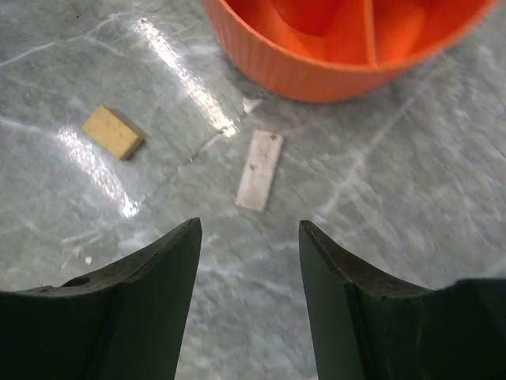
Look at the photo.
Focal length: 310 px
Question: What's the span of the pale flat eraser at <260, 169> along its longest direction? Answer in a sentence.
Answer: At full length, the pale flat eraser at <260, 169> measures close to 5.4cm.

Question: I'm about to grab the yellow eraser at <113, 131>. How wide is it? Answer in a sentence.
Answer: The physical width of the yellow eraser at <113, 131> comes out to 2.0cm.

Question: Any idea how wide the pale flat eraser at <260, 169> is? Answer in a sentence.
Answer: The physical width of the pale flat eraser at <260, 169> comes out to 2.1cm.

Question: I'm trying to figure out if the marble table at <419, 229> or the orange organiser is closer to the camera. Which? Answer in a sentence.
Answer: Of the orange organiser and the marble table, the one nearer the lens is the orange organiser.

